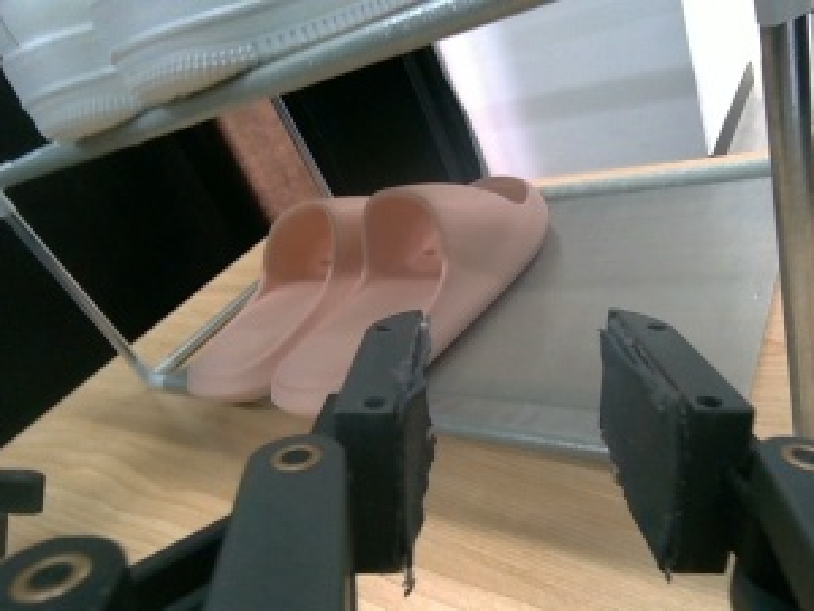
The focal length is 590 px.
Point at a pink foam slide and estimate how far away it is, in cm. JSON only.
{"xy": [313, 253], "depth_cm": 48.1}
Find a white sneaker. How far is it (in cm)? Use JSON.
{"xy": [77, 101], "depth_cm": 24.9}
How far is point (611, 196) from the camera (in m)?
0.444
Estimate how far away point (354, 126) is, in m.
1.663
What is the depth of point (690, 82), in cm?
157.5
